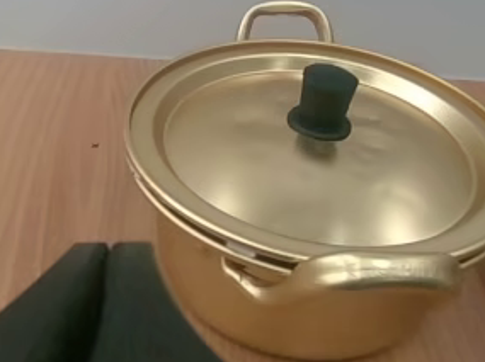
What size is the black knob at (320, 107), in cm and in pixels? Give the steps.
Physical size ≈ 3.4 cm
Edge pixels: (315, 140), (329, 63)
Size in the image = √((329 - 315)² + (140 - 63)²) = 78 px
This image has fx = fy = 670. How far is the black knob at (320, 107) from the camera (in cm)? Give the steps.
Distance = focal length · physical size / size in the image = 670 · 3.4 / 78 = 29.2 cm
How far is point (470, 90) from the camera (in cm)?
49.9
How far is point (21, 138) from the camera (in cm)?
40.9
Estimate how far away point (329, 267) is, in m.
0.210
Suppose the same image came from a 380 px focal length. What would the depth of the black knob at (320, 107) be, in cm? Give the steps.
Distance = focal length · physical size / size in the image = 380 · 3.4 / 78 = 16.6 cm
